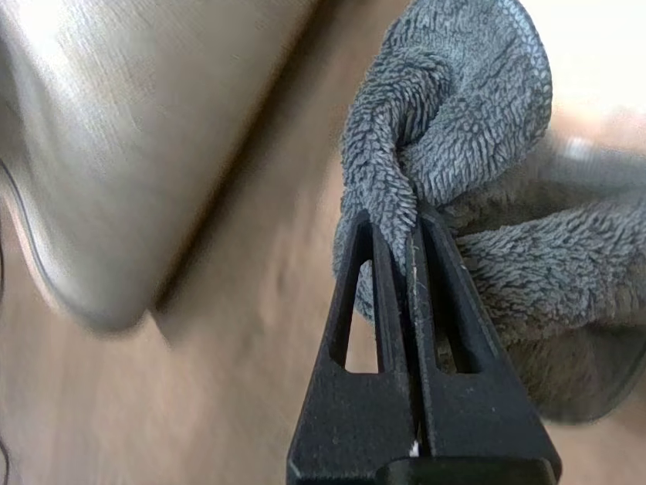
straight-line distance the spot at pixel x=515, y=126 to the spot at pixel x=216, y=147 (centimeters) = 25.5
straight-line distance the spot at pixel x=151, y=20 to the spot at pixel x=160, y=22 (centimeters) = 0.4
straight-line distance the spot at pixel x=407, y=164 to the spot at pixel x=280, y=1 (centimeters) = 19.0
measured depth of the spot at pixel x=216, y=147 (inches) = 13.2
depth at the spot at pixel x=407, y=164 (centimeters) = 11.7
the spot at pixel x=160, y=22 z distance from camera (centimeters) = 25.8
